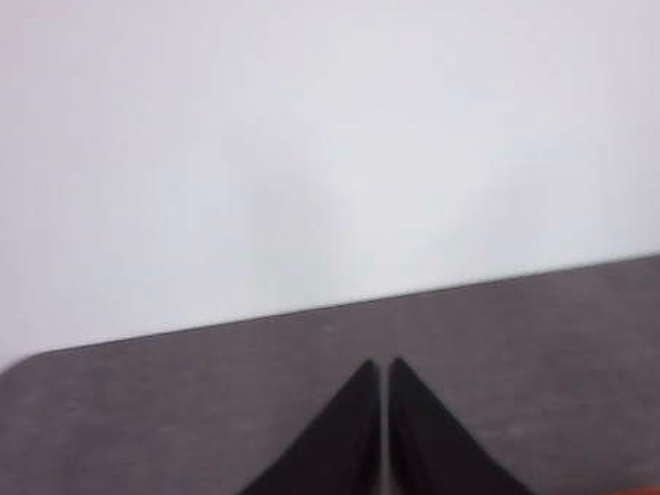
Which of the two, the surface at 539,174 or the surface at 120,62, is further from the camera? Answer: surface at 539,174
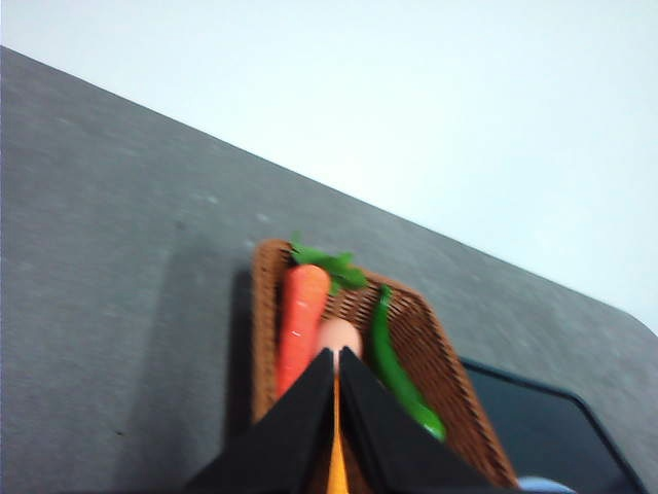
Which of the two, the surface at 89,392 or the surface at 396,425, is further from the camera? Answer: surface at 89,392
